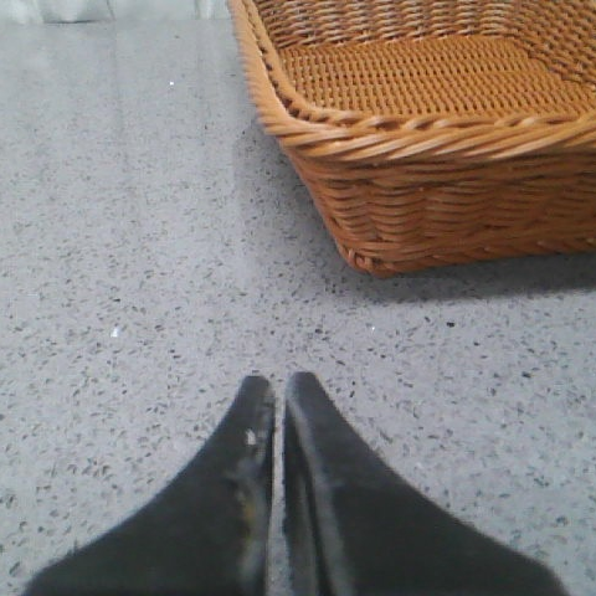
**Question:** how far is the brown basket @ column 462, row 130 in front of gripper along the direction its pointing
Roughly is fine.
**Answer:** 3 inches

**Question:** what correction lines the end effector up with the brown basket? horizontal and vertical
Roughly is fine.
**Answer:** right 2 inches; up 2 inches

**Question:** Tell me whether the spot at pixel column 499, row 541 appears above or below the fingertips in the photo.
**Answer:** below

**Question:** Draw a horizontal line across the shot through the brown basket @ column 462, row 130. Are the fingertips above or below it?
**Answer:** below

